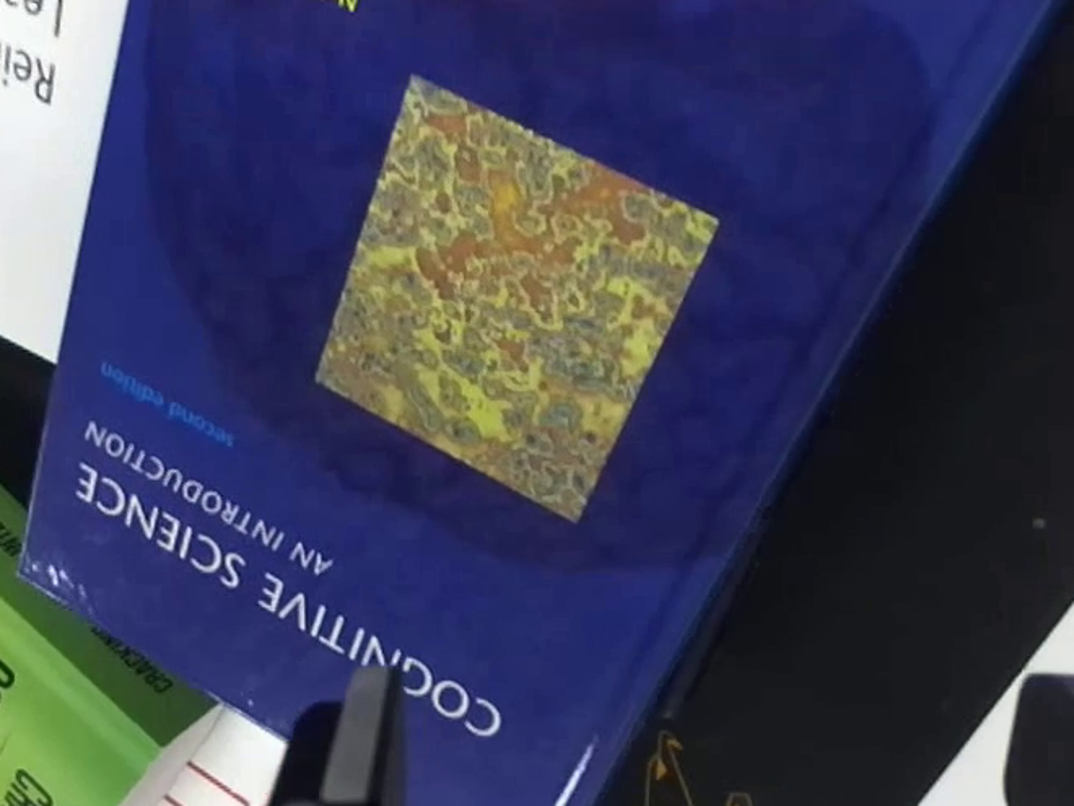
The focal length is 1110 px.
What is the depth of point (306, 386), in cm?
27.6
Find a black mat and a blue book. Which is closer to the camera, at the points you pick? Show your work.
Black mat: at (926, 521), depth ≈ 31.7 cm
Blue book: at (485, 359), depth ≈ 25.6 cm
Depths: 25.6 < 31.7
Answer: blue book
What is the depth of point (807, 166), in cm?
21.8
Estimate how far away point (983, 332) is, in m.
0.29
